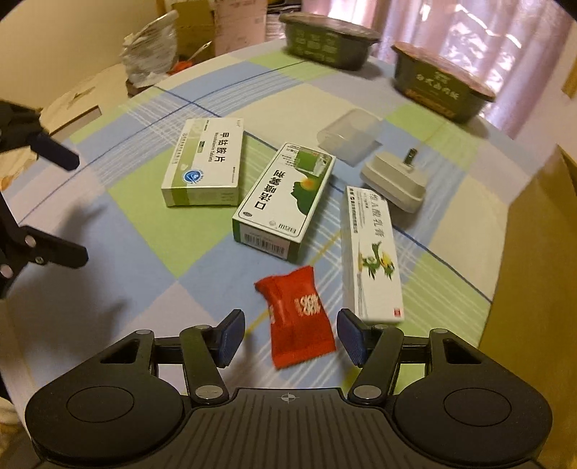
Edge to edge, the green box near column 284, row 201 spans 2.2 inches.
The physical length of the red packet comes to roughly 2.6 inches.
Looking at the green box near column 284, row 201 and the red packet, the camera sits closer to the red packet.
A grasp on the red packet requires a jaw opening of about 1.5 inches.
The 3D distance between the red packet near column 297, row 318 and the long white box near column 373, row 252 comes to 3.1 inches.
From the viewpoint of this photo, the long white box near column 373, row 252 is 7.9 inches away.
